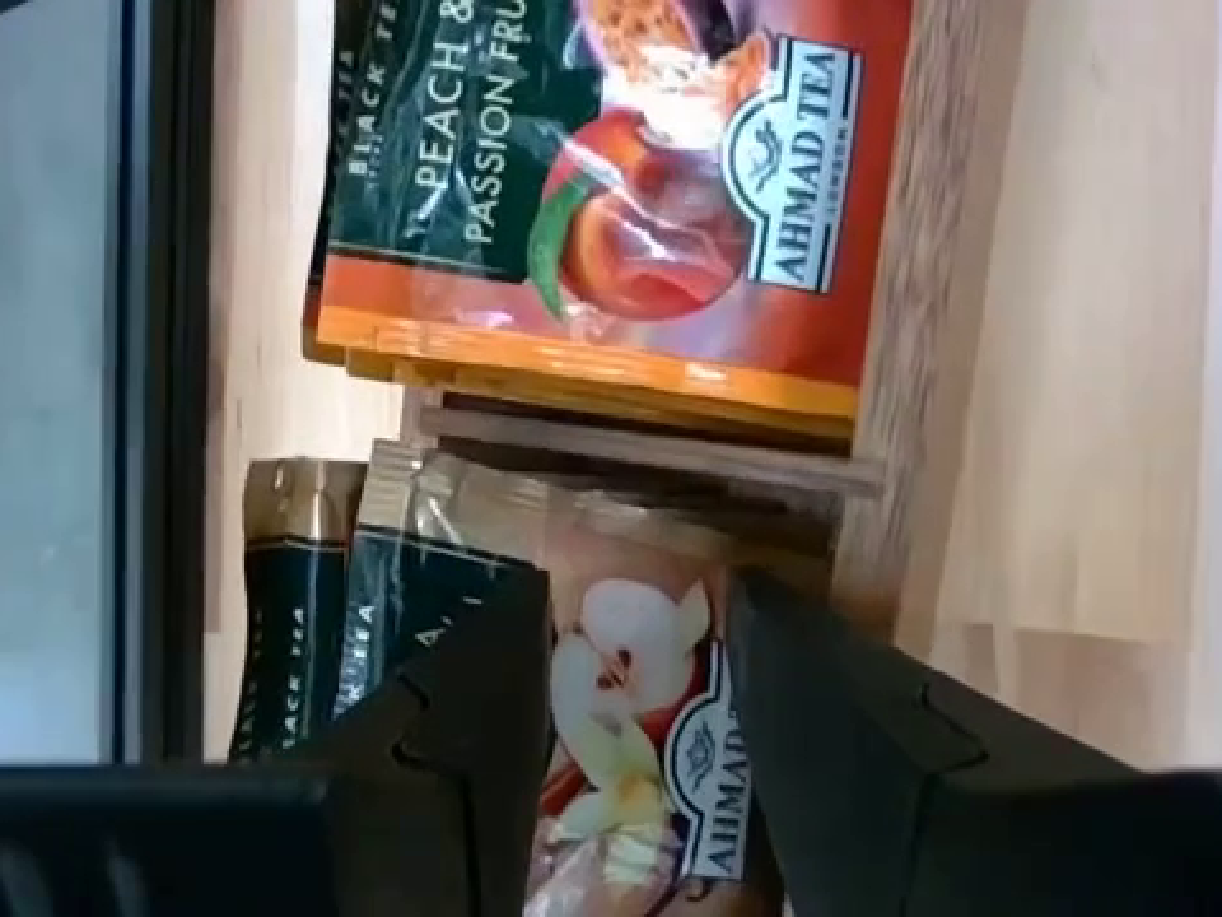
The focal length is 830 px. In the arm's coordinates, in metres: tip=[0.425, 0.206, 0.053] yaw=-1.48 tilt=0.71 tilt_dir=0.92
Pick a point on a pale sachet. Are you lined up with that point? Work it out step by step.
Pale sachet: at (637, 666)
Spot straight below the gripper: (644, 610)
Offset right in the picture ≈ 0.003 m
Offset up in the picture ≈ -0.005 m
Picture right, in the arm's axes = (cos(yaw), sin(yaw)) = (cos(-1.48), sin(-1.48)) = (0.091, -0.996)
Picture up, in the arm's axes = (-sin(yaw), cos(yaw)) = (0.996, 0.091)
Move = offset right × picture right + offset up × picture up = 0.003 × (0.091, -0.996) + (-0.005) × (0.996, 0.091) = (-0.005, -0.003) m
Target = tip + move = (0.425, 0.206) + (-0.005, -0.003) = (0.420, 0.203) m
Distance to move = √((-0.005)² + (-0.003)²) = 0.006 m
Lined up (within 0.02 m)? 0.006 < 0.02, so yes
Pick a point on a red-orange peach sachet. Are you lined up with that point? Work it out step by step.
Red-orange peach sachet: at (614, 177)
Spot straight below the gripper: (644, 610)
Offset right in the picture ≈ 0.004 m
Offset up in the picture ≈ 0.054 m
Picture right, in the arm's axes = (cos(yaw), sin(yaw)) = (cos(-1.48), sin(-1.48)) = (0.091, -0.996)
Picture up, in the arm's axes = (-sin(yaw), cos(yaw)) = (0.996, 0.091)
Move = offset right × picture right + offset up × picture up = 0.004 × (0.091, -0.996) + 0.054 × (0.996, 0.091) = (0.054, 0.001) m
Target = tip + move = (0.425, 0.206) + (0.054, 0.001) = (0.479, 0.207) m
Distance to move = √(0.054² + 0.001²) = 0.054 m
Lined up (within 0.02 m)? 0.054 ≥ 0.02, so no
